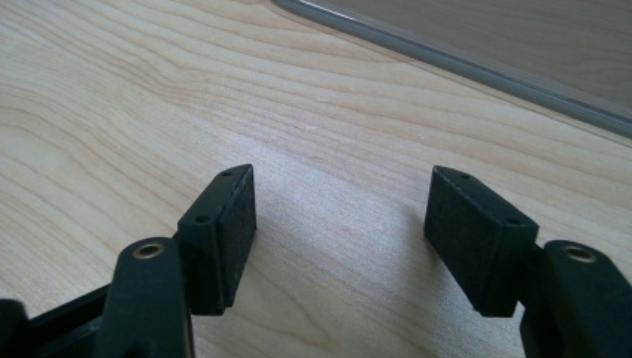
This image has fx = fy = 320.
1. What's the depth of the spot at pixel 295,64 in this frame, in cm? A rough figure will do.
14 centimetres.
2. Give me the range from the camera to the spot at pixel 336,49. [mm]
148 millimetres.
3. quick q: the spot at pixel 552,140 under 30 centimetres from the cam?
Yes.
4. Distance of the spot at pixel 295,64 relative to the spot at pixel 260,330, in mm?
107 millimetres.
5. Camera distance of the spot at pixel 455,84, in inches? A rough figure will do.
5 inches.
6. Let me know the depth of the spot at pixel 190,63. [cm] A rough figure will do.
14 centimetres.
